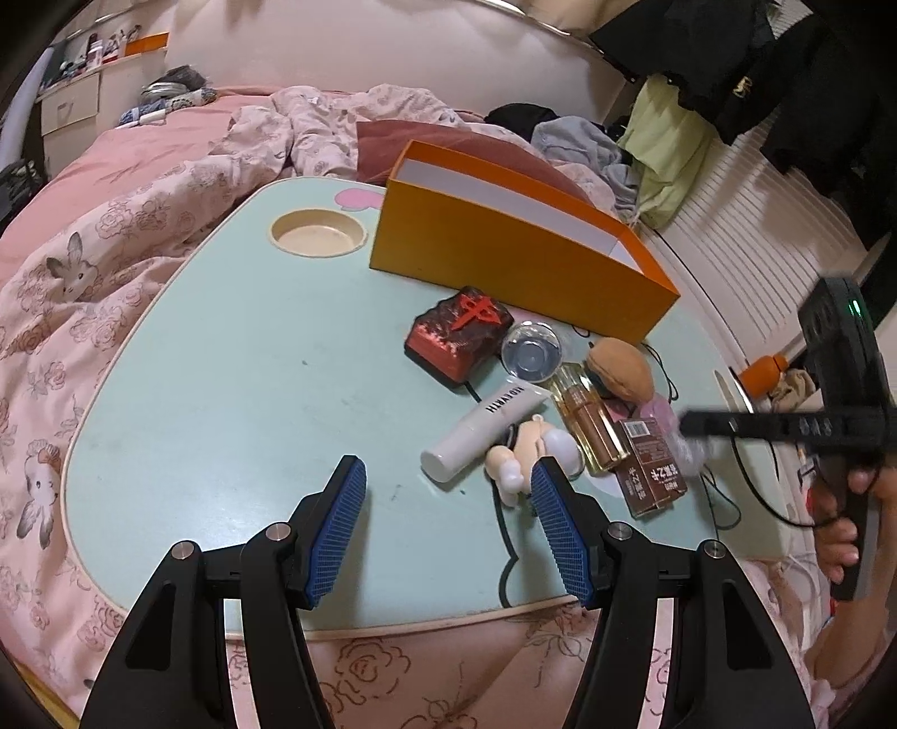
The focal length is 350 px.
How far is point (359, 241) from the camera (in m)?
0.243
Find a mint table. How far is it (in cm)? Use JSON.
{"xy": [225, 365], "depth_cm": 14.4}
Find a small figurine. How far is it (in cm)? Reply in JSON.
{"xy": [521, 453], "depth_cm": 14.1}
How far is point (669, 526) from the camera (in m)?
0.167
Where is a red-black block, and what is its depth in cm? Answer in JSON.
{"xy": [457, 331], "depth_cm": 17.2}
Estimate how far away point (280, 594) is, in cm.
5.4
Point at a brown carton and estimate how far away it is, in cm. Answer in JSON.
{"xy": [649, 465], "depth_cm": 16.5}
